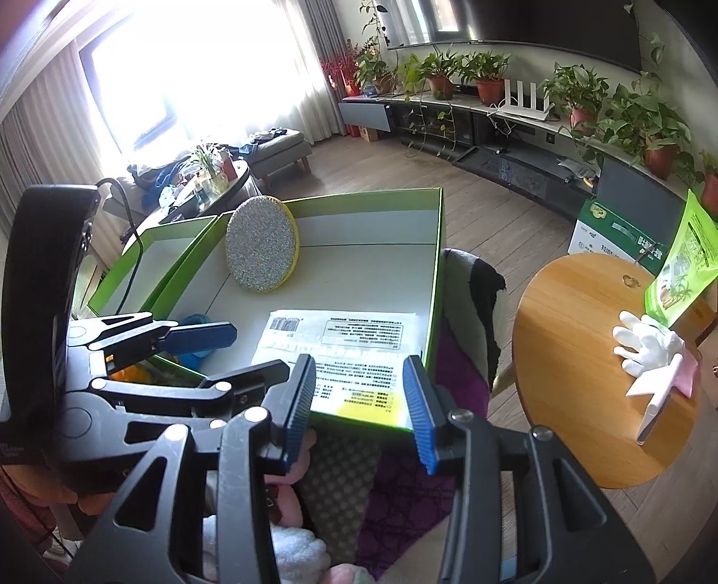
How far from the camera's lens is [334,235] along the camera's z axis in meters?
0.303

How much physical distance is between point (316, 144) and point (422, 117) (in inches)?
51.43

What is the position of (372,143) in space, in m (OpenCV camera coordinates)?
(0.091, -1.202, 1.997)

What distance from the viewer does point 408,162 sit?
1.603m

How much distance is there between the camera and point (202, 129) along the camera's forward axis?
1827mm

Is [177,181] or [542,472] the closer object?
[542,472]

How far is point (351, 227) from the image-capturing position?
0.950 ft

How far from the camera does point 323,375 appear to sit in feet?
0.628

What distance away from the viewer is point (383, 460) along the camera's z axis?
15.8 cm

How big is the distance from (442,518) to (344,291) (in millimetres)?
213

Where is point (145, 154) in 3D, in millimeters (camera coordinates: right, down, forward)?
(-1947, -1252, 1676)

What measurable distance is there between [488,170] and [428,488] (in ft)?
4.178

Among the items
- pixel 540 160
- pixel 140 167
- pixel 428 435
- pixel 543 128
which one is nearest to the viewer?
pixel 428 435

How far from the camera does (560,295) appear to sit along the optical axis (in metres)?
0.322

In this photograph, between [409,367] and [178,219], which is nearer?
[409,367]

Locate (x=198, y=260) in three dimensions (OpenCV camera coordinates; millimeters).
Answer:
(-194, -39, 288)

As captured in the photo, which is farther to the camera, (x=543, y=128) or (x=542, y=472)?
(x=543, y=128)

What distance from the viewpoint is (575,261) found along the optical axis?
1.148ft

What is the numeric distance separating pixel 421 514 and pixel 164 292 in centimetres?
30.8

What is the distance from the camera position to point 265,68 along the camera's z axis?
66.97 inches

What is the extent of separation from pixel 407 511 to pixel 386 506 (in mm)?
14

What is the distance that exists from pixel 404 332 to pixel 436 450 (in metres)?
0.136

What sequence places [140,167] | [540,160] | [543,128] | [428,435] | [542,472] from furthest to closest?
[140,167] → [540,160] → [543,128] → [428,435] → [542,472]
